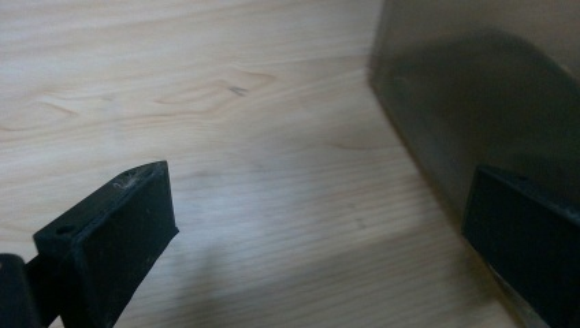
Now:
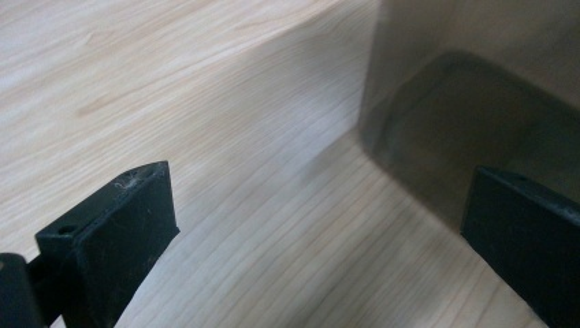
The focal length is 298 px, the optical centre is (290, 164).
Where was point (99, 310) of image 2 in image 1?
on the gripper
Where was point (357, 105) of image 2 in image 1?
out of view
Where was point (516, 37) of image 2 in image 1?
out of view
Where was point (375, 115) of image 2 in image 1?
out of view
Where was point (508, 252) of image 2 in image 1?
on the gripper
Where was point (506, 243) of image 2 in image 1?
on the gripper
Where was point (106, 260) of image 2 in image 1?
on the gripper
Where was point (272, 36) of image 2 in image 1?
out of view
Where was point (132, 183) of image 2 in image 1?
on the gripper
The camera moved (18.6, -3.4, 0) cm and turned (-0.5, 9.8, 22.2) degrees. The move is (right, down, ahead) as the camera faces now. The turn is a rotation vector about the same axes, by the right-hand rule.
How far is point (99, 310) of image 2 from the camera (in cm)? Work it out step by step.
Match in image 1: it moves with the camera, so can't triangulate
Depth ≈ 5.9 cm
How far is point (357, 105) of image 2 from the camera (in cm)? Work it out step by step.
Match in image 1: out of view, so can't triangulate
Depth ≈ 18.3 cm
